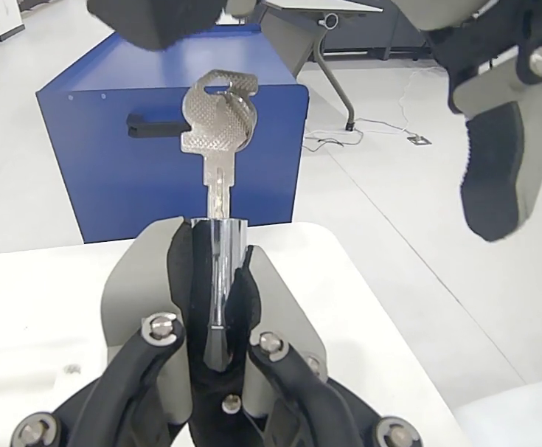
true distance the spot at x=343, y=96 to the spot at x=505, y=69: 8.4 feet
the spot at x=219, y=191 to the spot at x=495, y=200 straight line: 0.3 feet
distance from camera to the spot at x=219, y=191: 0.4 feet
